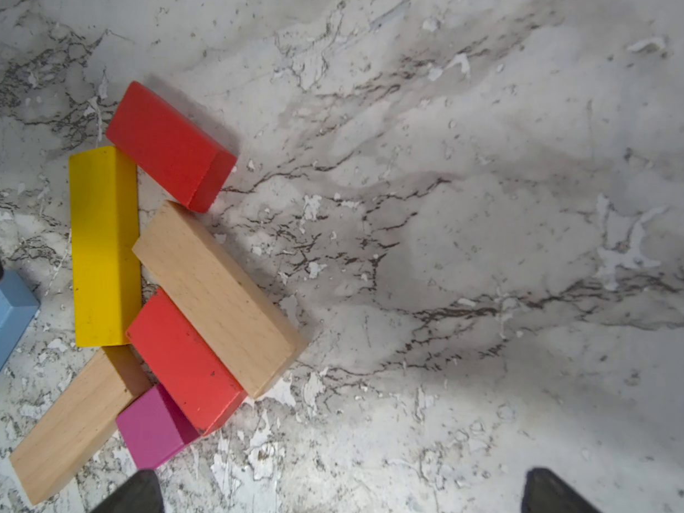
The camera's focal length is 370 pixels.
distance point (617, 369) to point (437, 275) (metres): 0.068
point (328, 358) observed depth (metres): 0.160
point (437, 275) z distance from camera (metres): 0.150
